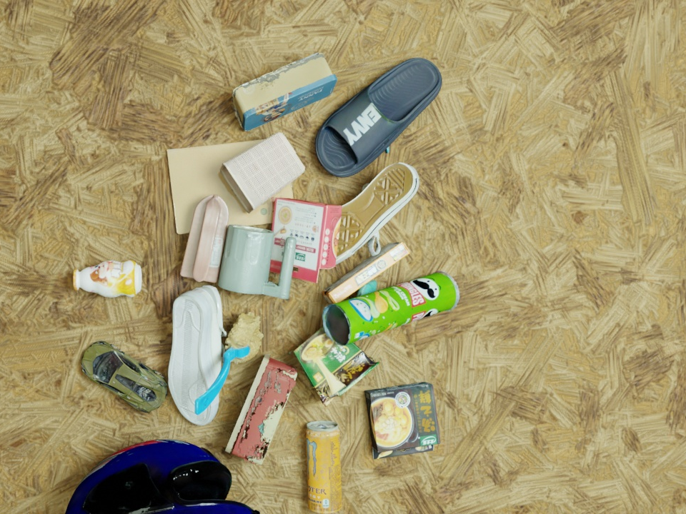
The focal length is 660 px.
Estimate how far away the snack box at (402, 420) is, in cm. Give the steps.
Opposite edges: (369, 425), (437, 414)
Physical size across the view ≈ 11.8 cm
Size in pixels = √((437 - 369)² + (425 - 414)²) = 69 px
Depth = focal length · physical size / size in pixels = 660 · 11.8 / 69 = 112.9 cm
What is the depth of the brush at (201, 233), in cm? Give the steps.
Opposite edges: (215, 195), (198, 282)
Physical size across the view ≈ 14.7 cm
Size in pixels = √((215 - 198)² + (282 - 195)²) = 89 px
Depth = focal length · physical size / size in pixels = 660 · 14.7 / 89 = 109.0 cm
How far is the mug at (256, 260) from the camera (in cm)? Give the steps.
Opposite edges: (222, 256), (293, 267)
Physical size across the view ≈ 11.8 cm
Size in pixels = √((293 - 222)² + (267 - 256)²) = 72 px
Depth = focal length · physical size / size in pixels = 660 · 11.8 / 72 = 108.2 cm
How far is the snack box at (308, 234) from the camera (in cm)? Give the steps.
Opposite edges: (305, 201), (305, 281)
Physical size across the view ≈ 13.2 cm
Size in pixels = 281 - 201 = 80 px
Depth = focal length · physical size / size in pixels = 660 · 13.2 / 80 = 108.9 cm
